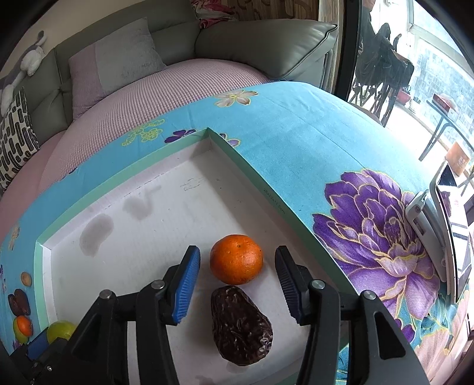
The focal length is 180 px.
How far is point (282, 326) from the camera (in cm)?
10.6
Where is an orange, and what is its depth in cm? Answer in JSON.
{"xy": [236, 261], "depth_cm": 10.8}
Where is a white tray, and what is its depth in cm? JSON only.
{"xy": [195, 197], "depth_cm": 17.3}
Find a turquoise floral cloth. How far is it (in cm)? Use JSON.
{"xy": [348, 179], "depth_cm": 16.4}
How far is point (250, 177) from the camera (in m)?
0.157
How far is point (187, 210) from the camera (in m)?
0.165
